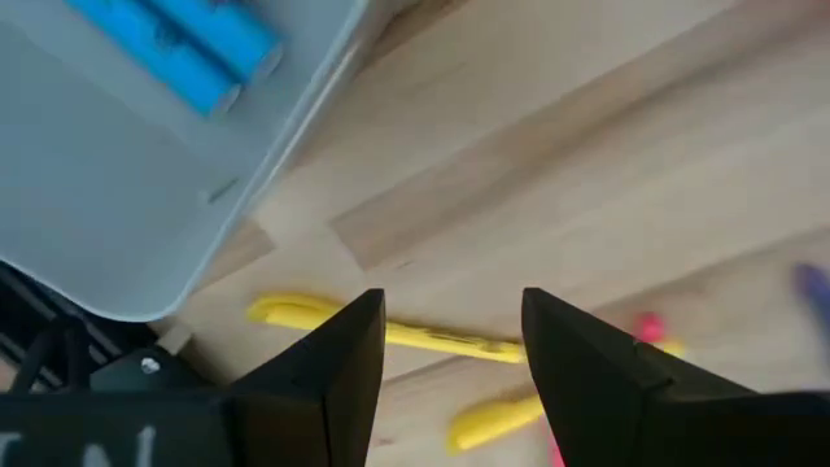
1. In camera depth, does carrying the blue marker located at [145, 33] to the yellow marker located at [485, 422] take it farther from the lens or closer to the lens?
farther
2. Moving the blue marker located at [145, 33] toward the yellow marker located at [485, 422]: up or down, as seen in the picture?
down
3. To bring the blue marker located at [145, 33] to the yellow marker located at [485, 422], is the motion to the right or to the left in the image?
right
